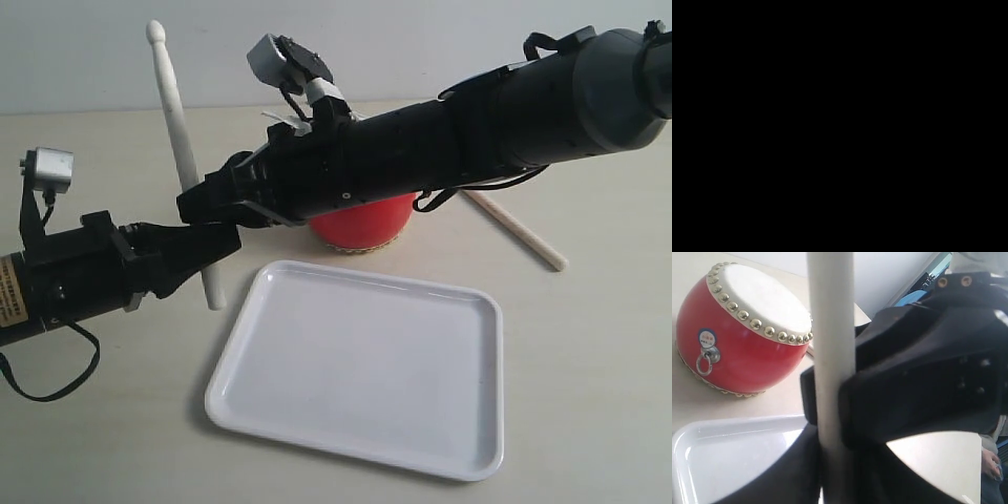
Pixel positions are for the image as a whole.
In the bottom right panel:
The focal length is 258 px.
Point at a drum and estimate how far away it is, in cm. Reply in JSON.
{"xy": [746, 352], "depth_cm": 24.6}
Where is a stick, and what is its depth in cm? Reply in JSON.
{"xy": [832, 331], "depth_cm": 7.3}
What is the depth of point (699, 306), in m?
0.243
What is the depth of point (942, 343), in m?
0.094
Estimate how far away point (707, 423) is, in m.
0.238
